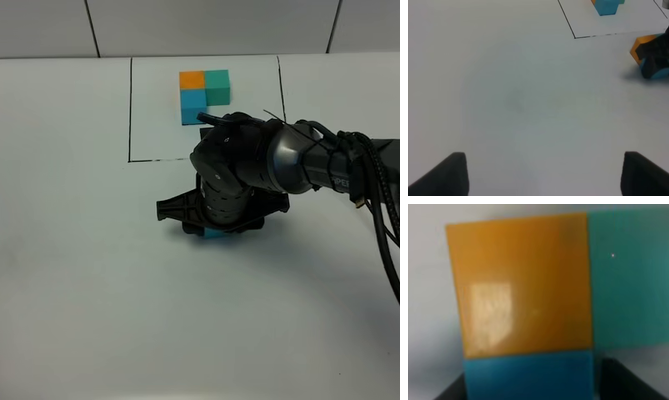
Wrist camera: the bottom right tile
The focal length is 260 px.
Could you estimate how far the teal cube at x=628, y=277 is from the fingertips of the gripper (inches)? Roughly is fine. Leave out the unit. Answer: 2
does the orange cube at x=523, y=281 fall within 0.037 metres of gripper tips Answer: No.
